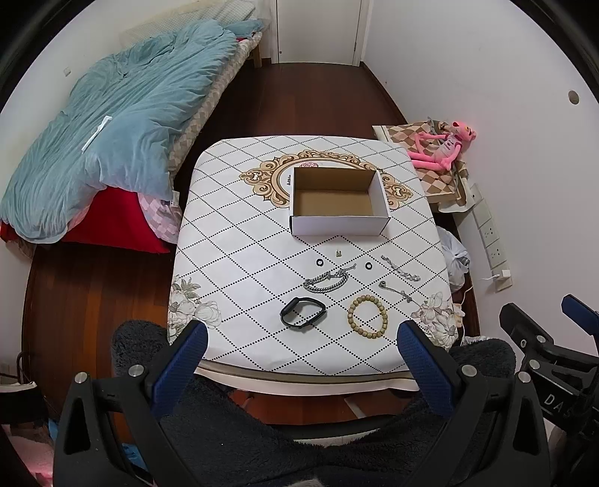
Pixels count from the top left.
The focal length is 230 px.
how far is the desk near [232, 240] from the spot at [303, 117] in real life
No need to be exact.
126 cm.
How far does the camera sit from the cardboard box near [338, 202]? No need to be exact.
49 cm.
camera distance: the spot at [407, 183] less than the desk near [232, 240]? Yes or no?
No.
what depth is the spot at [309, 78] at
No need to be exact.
163 cm.
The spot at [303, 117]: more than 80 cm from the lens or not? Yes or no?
Yes.
